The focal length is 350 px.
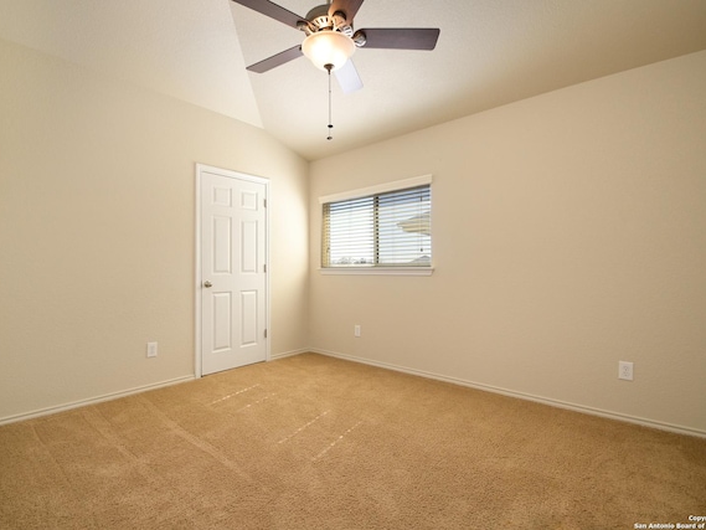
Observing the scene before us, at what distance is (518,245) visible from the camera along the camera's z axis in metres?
2.97

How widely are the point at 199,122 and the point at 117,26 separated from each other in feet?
3.45

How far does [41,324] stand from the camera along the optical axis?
99.2 inches

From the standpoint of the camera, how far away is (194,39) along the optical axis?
2.58m

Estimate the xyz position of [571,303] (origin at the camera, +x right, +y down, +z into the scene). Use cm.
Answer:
(167, 29, 272)

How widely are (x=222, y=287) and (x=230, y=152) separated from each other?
4.72 feet

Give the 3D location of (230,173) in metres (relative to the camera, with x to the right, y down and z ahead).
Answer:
(-1.31, -0.97, 3.68)

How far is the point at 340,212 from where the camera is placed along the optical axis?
14.3ft

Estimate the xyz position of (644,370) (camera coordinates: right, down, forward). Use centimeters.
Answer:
(199, 72, 245)

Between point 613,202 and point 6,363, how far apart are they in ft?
14.5

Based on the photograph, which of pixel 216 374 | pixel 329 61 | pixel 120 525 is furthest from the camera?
pixel 216 374

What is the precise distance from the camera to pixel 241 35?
257 cm

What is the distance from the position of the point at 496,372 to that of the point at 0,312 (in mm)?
3803

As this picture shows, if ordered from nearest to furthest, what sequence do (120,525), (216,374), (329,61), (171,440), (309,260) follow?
1. (120,525)
2. (329,61)
3. (171,440)
4. (216,374)
5. (309,260)

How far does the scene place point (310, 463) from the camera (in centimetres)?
195

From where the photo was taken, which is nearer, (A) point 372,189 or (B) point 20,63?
(B) point 20,63

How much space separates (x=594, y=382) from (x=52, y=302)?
13.4 ft

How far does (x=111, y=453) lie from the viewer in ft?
6.61

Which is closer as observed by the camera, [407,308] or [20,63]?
[20,63]

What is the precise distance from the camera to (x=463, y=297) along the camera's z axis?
326 cm

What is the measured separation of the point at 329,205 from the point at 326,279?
3.13 feet

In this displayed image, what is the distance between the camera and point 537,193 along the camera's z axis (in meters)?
2.87

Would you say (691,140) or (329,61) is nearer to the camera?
(329,61)
